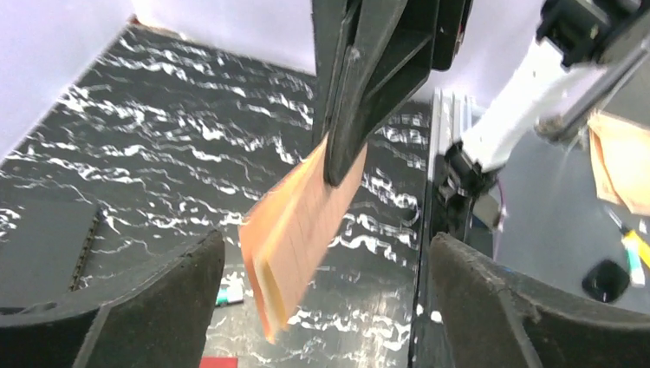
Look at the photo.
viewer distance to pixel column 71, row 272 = 51 cm
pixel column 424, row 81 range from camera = 18 cm
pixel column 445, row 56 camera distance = 18 cm
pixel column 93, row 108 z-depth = 70 cm
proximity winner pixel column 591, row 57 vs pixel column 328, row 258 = pixel column 591, row 57
